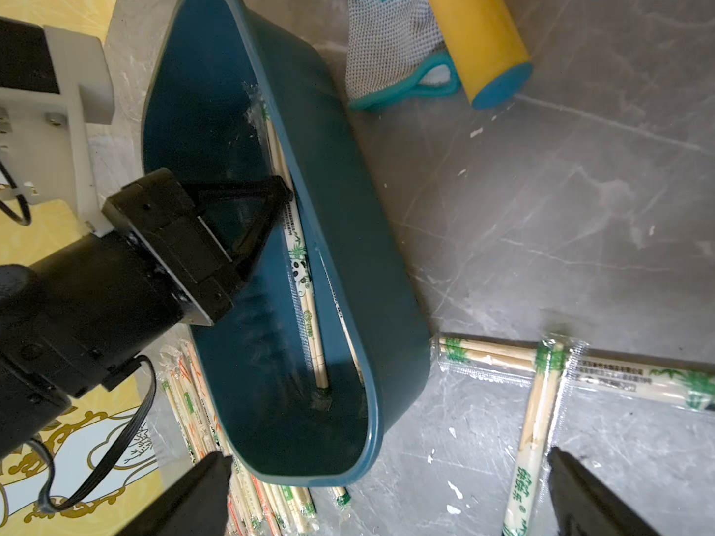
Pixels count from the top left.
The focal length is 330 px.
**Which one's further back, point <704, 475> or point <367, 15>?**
point <367, 15>

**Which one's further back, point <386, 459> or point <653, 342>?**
point <386, 459>

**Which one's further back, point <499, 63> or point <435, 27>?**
point <435, 27>

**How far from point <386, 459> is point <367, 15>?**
25.3 cm

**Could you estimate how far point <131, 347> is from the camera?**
14.8 cm

